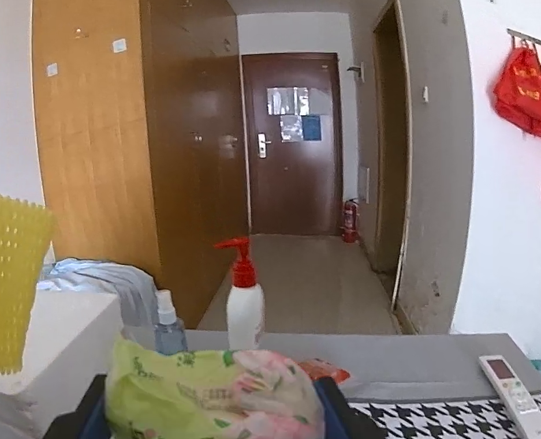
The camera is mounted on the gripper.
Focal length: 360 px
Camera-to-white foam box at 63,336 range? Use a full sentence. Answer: The range from the camera to the white foam box at 63,336 is 0.25 m.
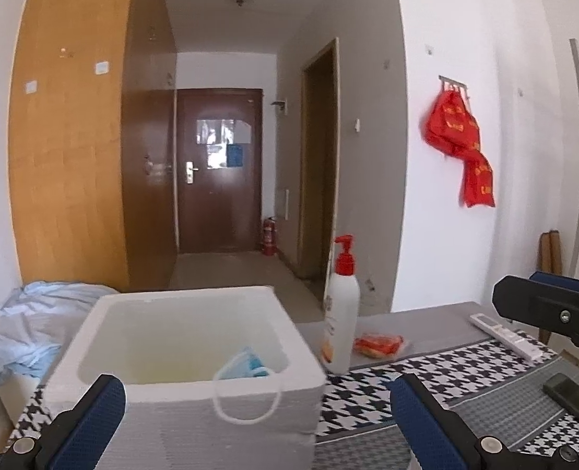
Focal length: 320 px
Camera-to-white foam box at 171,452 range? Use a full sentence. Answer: The range from the camera to the white foam box at 171,452 is 0.16 m.
